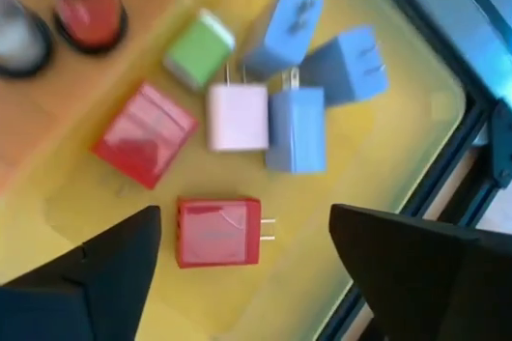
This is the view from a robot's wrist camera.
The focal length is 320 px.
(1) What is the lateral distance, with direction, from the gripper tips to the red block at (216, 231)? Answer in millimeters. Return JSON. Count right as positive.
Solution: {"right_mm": -13}
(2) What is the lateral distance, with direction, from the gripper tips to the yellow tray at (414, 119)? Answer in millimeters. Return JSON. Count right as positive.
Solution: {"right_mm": 166}
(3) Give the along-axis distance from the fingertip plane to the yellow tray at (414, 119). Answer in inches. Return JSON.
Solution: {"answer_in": 7.3}
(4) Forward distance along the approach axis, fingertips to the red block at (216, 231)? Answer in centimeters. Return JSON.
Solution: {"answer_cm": 8.4}
